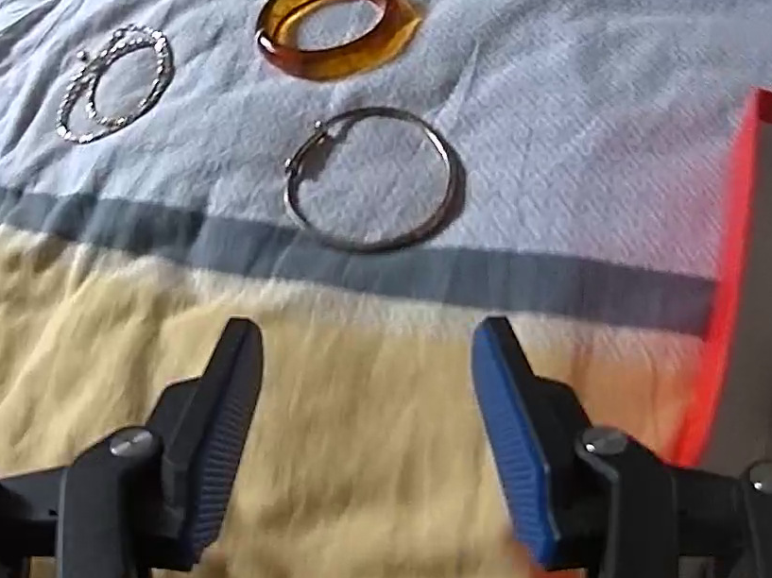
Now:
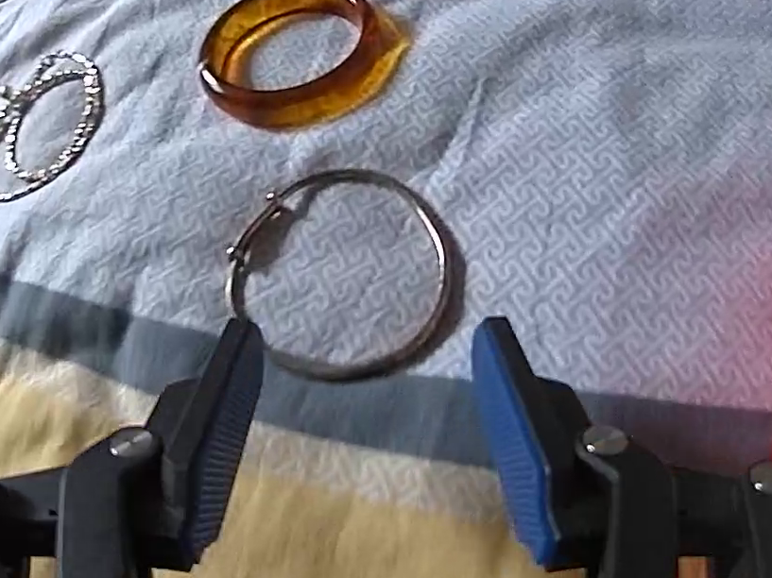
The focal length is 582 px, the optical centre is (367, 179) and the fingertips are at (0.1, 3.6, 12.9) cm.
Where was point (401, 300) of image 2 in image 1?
[418, 196]
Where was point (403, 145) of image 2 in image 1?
[419, 90]
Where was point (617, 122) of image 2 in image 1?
[582, 72]
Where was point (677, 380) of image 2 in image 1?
[627, 249]
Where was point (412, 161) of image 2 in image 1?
[425, 101]
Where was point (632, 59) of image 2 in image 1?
[596, 28]
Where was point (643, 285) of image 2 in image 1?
[600, 183]
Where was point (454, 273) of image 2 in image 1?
[458, 178]
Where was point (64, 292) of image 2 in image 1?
[148, 201]
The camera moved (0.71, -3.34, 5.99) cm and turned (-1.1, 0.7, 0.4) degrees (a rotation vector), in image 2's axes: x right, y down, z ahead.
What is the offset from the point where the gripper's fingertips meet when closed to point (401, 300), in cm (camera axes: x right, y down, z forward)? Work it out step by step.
In image 1: (418, 196)
Lens distortion: small
Corrected for the turn = (418, 196) rotated by (1.1, -0.7, -0.4) degrees = (411, 184)
Shift in y = 184 - 300 = -116 px
Pixels from centre = 184 - 179 = 5 px
Depth = (focal length × move down - pixels from centre × move ahead) / shift = (582 × (-3.34) - 5 × 5.99) / (-116) = (-1943.88 - 29.95) / (-116) = -1973.83 / (-116) = 17.0 cm
Right of the camera = (x - centre x) × depth / focal length = (401 - 367) × 17.0 / 582 = 1.0 cm
Down from the camera = (y - centre y) × depth / focal length = (300 - 179) × 17.0 / 582 = 3.5 cm
From the fingertips = (right, down, depth) - fingertips = (1.0, 3.5, 17.0) - (0.1, 3.6, 12.9) = (0.9, -0.1, 4.1) cm
Between the fingers? no
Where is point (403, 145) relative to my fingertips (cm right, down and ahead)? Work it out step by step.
In image 1: (419, 90)
Lens distortion: small
Corrected for the turn = (419, 90) rotated by (1.1, -0.7, -0.4) degrees = (411, 78)
Shift in y = 78 - 145 = -67 px
Pixels from centre = 78 - 179 = -101 px
Depth = (focal length × move down - pixels from centre × move ahead) / shift = (582 × (-3.34) - (-101) × 5.99) / (-67) = (-1943.88 - (-604.99)) / (-67) = -1338.89 / (-67) = 20.0 cm
Right of the camera = (x - centre x) × depth / focal length = (403 - 367) × 20.0 / 582 = 1.2 cm
Down from the camera = (y - centre y) × depth / focal length = (145 - 179) × 20.0 / 582 = -1.2 cm
From the fingertips = (right, down, depth) - fingertips = (1.2, -1.2, 20.0) - (0.1, 3.6, 12.9) = (1.1, -4.8, 7.1) cm
Between the fingers? no
